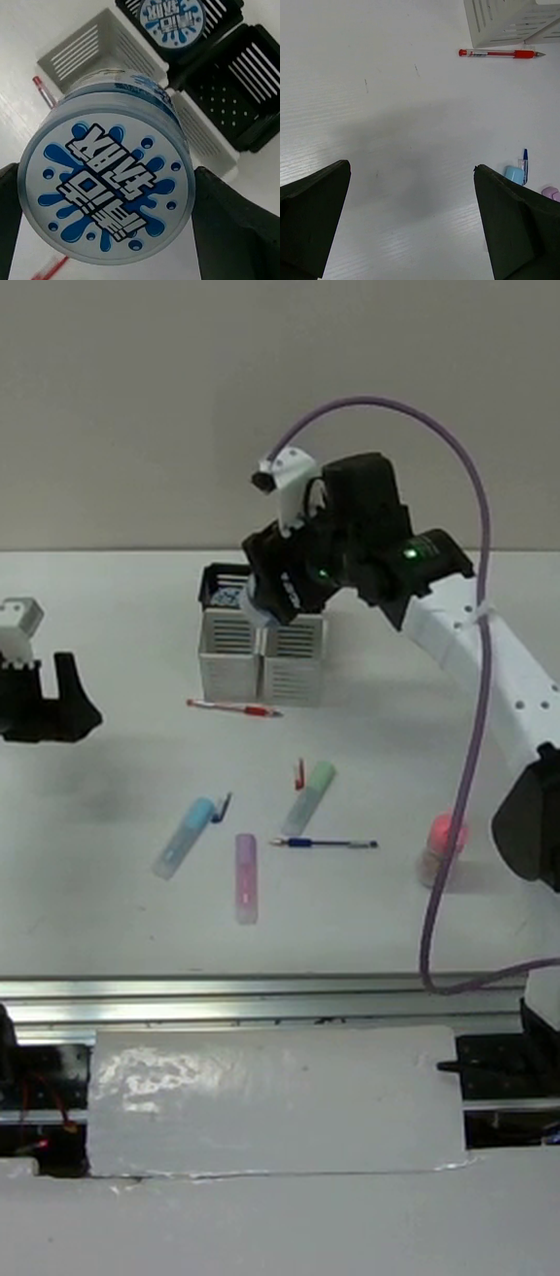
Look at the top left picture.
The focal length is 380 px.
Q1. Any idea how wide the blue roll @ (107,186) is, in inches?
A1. 2.4 in

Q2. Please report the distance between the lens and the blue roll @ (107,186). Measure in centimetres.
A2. 13.2 cm

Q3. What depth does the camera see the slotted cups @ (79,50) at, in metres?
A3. 0.341 m

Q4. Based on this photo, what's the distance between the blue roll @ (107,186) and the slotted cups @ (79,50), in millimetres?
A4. 229 mm

